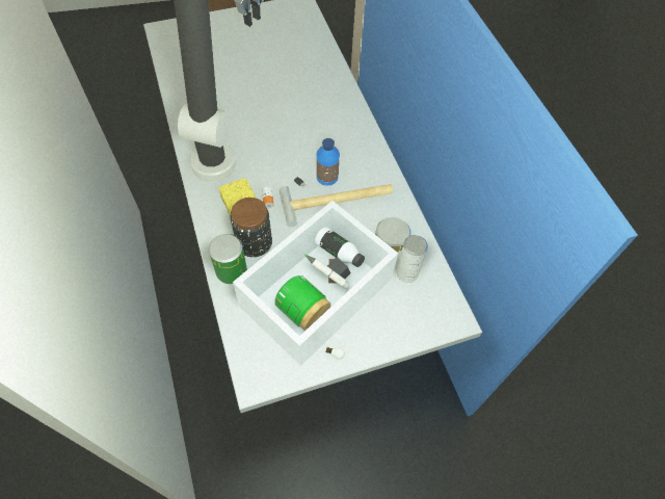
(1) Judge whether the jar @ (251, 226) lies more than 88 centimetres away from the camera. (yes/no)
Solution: yes
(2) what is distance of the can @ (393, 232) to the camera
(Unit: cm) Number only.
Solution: 135
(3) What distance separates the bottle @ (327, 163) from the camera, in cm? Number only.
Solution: 138
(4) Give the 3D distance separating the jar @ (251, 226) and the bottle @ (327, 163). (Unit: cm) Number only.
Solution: 28
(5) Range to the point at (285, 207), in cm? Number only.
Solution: 139
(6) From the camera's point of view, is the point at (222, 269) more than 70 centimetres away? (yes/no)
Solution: yes
